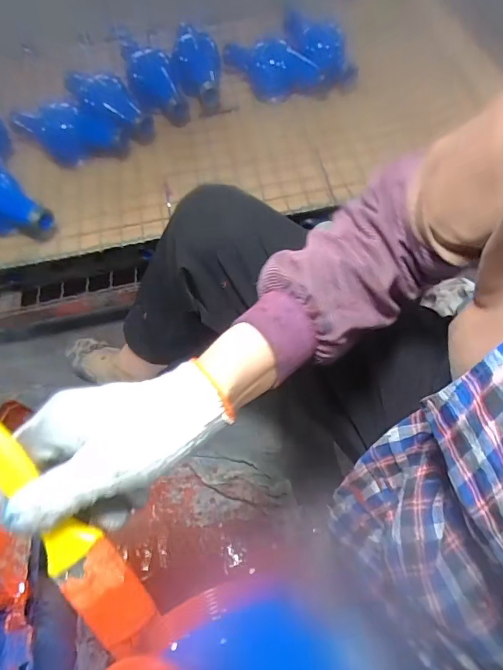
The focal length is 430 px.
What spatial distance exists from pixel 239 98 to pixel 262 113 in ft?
0.195

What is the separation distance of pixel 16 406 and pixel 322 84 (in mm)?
776

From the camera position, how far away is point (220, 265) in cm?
43.4

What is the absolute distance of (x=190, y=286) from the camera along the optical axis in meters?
0.451

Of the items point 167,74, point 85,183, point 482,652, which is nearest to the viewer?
point 482,652

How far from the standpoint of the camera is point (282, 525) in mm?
682

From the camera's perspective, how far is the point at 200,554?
2.201 ft

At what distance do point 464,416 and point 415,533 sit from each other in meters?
0.136

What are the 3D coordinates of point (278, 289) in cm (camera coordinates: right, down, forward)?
(2.0, -3.3, 31.6)

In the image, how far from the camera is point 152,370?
0.688m

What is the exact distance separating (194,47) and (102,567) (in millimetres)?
820

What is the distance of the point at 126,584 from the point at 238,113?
0.793 metres

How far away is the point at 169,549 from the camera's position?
67.2 cm

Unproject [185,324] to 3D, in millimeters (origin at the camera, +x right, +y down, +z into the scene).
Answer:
(-77, -12, 510)

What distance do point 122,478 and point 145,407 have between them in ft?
0.149

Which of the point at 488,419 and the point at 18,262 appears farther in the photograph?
the point at 18,262

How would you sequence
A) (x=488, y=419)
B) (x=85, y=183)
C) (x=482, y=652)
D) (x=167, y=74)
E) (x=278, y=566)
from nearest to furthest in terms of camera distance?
(x=488, y=419)
(x=482, y=652)
(x=278, y=566)
(x=85, y=183)
(x=167, y=74)

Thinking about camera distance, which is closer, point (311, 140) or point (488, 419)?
point (488, 419)

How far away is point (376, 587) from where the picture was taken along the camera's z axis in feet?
1.379

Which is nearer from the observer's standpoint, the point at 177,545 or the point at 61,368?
the point at 177,545

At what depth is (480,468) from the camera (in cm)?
24.8

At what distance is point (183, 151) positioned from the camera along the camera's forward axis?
2.492ft

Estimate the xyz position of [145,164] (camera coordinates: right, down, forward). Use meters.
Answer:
(-0.186, -0.301, 0.765)
